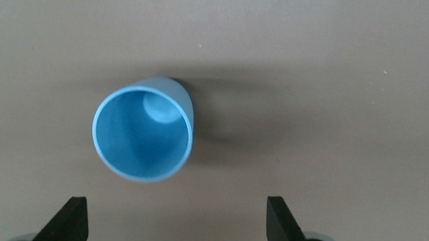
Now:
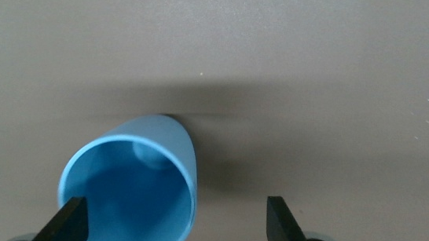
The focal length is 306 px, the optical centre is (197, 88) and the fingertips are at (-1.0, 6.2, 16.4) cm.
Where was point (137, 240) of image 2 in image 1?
[145, 166]
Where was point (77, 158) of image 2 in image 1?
[103, 106]
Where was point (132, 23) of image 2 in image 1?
[144, 3]
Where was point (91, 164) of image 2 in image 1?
[113, 113]
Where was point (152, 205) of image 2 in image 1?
[158, 146]
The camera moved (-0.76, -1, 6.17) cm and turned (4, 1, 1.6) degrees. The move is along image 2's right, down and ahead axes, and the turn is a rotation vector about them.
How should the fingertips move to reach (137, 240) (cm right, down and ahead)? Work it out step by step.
In image 1: (145, 166)
Lens distortion: small
Without the rotation = (145, 166) rotated by (-4, -1, -1.6) degrees = (141, 191)
Parallax in y = 191 − 240 = -49 px
Pixels from centre = 191 − 88 = 103 px
Depth = (focal length × move down − pixels from centre × move ahead) ÷ parallax = (306 × (-1) − 103 × 6.17) ÷ (-49) = (-306 − 635.51) ÷ (-49) = -941.51 ÷ (-49) = 19.2 cm
Right of the camera ≈ -3.8 cm
Down from the camera ≈ 9.7 cm
From the fingertips = (right, down, depth) − fingertips = (-3.8, 9.7, 19.2) − (-1.0, 6.2, 16.4) = (-2.8, 3.5, 2.8) cm
Between the fingers? no
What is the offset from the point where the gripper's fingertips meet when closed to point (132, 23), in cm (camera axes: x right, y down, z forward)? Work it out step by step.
In image 1: (144, 3)
Lens distortion: small
Without the rotation = (144, 3) rotated by (-4, -1, -1.6) degrees = (137, 27)
Parallax in x = 137 − 132 = 5 px, too small to triangulate
Estimated depth ≈ 26.1 cm
Right of the camera = (x − centre x) × depth ÷ focal length = (132 − 197) × 26.1 ÷ 306 = -5.5 cm
Down from the camera = (y − centre y) × depth ÷ focal length = (23 − 88) × 26.1 ÷ 306 = -5.5 cm
From the fingertips = (right, down, depth) − fingertips = (-5.5, -5.5, 26.1) − (-1.0, 6.2, 16.4) = (-4.5, -11.7, 9.7) cm
Between the fingers? no
